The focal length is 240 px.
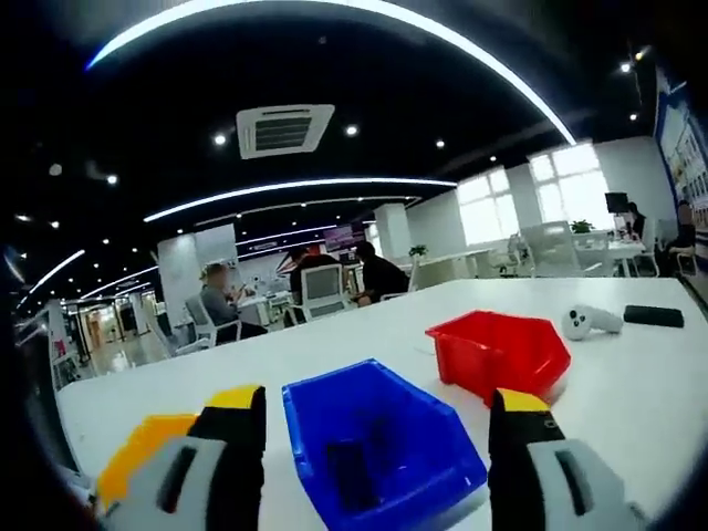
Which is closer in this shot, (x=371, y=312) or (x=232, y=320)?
(x=371, y=312)

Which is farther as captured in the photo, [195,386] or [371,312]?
[371,312]

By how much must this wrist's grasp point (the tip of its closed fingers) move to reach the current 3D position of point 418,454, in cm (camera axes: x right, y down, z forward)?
(4.7, 10.4, 4.6)

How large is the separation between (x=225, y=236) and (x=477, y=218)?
201.91 inches

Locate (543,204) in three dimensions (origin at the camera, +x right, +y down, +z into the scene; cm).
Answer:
(330.5, -154.3, 334.5)

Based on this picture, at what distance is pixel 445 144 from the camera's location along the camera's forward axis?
3.281 m

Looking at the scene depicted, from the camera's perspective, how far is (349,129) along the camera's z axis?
2499mm

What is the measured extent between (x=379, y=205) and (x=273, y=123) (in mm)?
4404

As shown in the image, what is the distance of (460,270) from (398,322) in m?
3.624

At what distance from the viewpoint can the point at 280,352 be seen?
0.578m

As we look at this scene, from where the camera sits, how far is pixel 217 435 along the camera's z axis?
2.16 inches

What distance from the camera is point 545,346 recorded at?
0.228 metres

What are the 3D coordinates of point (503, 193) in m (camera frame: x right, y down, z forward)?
(2.828, -1.947, 4.080)

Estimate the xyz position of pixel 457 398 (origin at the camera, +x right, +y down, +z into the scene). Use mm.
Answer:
(111, 144, 257)

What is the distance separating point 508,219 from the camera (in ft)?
13.556

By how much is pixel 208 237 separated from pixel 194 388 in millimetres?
3749

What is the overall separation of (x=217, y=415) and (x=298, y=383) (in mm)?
172

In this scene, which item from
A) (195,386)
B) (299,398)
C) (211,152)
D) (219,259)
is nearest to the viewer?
(299,398)

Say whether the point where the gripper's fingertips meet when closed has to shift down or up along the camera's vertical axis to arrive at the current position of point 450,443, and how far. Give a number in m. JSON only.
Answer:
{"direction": "down", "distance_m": 0.062}

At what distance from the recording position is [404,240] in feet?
19.523

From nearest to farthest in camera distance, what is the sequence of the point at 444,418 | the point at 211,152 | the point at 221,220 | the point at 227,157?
the point at 444,418 < the point at 211,152 < the point at 227,157 < the point at 221,220

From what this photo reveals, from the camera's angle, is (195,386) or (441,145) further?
(441,145)

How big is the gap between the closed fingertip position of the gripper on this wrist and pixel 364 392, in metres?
0.134

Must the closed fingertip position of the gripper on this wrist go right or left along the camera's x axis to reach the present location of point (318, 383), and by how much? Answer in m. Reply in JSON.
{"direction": "left", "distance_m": 0.053}

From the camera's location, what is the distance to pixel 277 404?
1.044 feet

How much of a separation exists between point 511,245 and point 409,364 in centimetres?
402.6

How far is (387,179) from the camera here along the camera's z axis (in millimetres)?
4152
